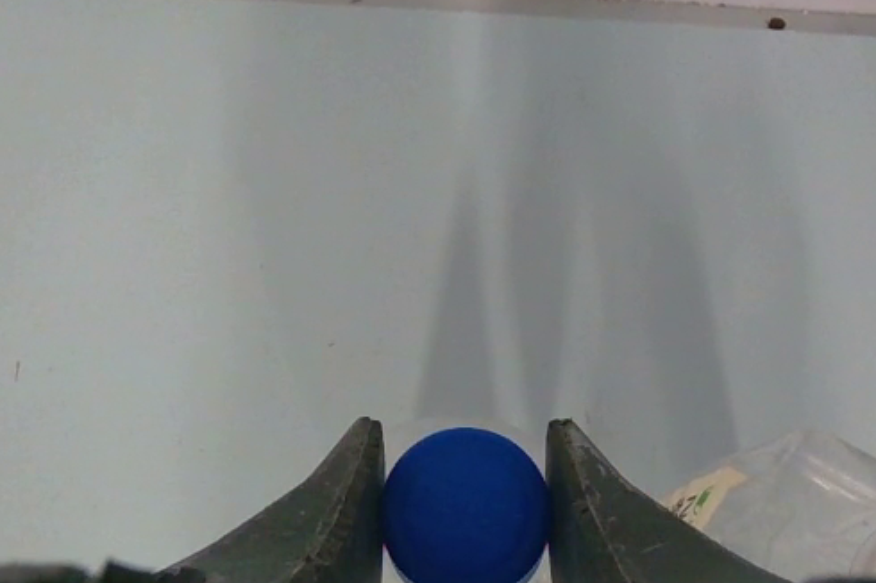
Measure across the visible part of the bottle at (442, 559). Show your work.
Actual span ≈ 2.6 cm
Endpoints: (386, 560), (546, 558)
Span in pixels = √((546 − 386)² + (560 − 558)²) = 160 px
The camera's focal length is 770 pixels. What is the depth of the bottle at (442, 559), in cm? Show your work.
Distance from the camera = focal length × actual span ÷ span in pixels = 770 × 2.6 ÷ 160 = 12.5 cm
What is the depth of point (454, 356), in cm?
38.1
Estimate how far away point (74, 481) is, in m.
0.351
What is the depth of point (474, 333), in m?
0.386
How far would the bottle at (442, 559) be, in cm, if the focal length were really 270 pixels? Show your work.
Distance from the camera = focal length × actual span ÷ span in pixels = 270 × 2.6 ÷ 160 = 4.4 cm
